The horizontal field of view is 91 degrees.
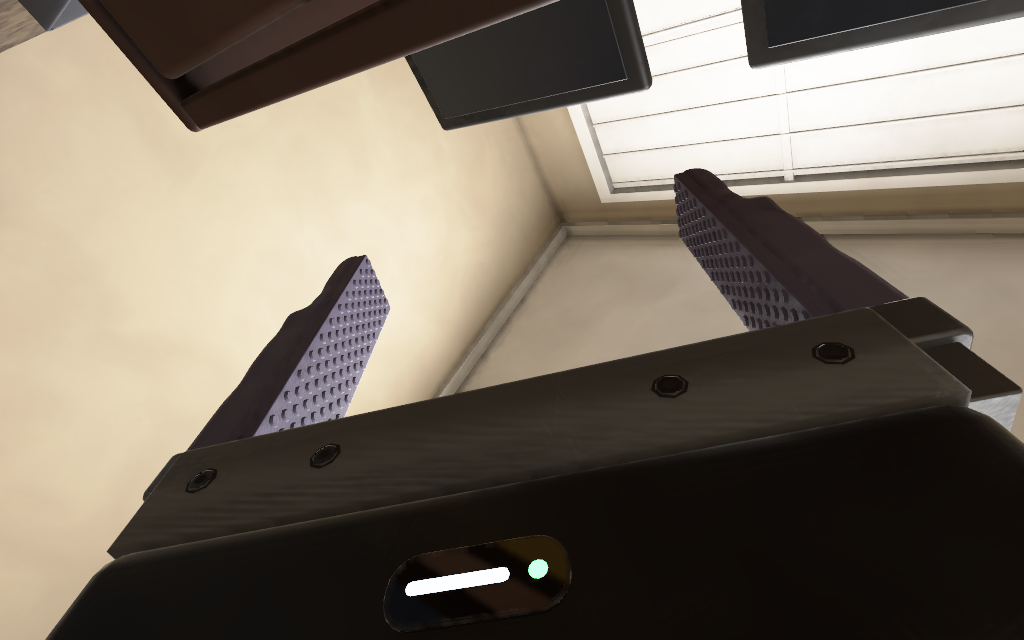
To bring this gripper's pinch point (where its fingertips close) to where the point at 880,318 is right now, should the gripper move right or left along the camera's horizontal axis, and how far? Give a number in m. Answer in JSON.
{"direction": "right", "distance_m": 0.046}

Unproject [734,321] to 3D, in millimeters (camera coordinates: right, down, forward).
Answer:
(1015, 7, 2319)

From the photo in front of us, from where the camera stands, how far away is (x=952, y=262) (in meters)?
2.070

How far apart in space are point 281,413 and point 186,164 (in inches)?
78.58

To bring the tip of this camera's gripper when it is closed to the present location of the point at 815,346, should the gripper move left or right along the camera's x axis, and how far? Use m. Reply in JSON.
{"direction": "right", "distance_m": 0.036}

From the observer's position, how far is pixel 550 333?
2.787 meters

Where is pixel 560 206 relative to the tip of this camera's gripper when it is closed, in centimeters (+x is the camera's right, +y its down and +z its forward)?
(31.2, -71.3, 312.7)

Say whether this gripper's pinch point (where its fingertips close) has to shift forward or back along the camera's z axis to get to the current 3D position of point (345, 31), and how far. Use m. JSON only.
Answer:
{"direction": "back", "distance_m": 0.057}

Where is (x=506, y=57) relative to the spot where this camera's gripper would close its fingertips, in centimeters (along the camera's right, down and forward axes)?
(-1.3, -44.6, 73.1)

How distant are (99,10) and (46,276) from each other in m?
1.779

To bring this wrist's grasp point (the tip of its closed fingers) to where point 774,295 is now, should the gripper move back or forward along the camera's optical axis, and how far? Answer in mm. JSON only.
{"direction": "back", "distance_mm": 80}

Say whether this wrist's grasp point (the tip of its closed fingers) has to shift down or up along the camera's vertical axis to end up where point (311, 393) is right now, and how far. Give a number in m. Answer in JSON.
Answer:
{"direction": "down", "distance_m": 0.046}

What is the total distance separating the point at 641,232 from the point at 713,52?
1113 mm

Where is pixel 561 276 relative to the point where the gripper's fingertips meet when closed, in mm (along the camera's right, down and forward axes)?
(300, -240, 2936)

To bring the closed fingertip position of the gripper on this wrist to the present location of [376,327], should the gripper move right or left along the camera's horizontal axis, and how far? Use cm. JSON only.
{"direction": "left", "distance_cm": 5.1}

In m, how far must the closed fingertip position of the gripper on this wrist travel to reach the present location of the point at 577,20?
0.767

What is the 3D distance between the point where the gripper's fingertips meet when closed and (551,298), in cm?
283.2

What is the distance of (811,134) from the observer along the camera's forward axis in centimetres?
215.4

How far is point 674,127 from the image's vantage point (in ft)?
8.033

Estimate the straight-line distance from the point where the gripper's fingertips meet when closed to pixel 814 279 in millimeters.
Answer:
104
